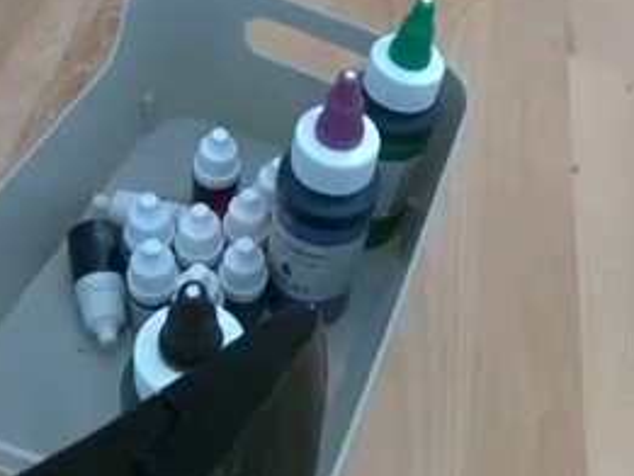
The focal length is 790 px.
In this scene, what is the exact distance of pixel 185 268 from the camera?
0.294m

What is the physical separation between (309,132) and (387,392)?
0.359ft

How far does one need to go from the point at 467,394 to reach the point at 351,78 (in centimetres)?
13.9

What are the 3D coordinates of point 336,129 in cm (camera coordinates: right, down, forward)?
(0.7, -3.4, 24.2)

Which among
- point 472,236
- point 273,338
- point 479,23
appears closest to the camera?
point 273,338

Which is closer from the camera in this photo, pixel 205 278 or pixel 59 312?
pixel 205 278

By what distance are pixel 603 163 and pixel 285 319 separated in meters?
0.336

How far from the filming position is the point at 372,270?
332 millimetres

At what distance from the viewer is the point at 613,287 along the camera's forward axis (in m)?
0.346

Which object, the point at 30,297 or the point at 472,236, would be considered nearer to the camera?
the point at 30,297

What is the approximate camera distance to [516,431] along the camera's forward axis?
298 millimetres

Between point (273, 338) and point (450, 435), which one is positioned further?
point (450, 435)

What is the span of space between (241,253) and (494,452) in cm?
12.0

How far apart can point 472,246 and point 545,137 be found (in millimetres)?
90

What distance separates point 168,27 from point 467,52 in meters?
0.179

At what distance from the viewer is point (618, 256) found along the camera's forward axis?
0.357 m

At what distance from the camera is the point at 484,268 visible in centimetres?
34.3

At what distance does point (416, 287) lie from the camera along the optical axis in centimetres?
33.1

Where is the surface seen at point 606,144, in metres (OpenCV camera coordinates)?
(0.155, -0.050, 0.400)

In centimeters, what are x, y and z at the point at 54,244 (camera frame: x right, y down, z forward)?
(-9.9, 0.2, 31.4)

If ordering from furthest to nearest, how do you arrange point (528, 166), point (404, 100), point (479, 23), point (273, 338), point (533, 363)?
point (479, 23) → point (528, 166) → point (533, 363) → point (404, 100) → point (273, 338)

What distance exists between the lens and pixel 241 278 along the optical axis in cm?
28.3

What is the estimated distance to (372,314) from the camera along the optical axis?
0.319m
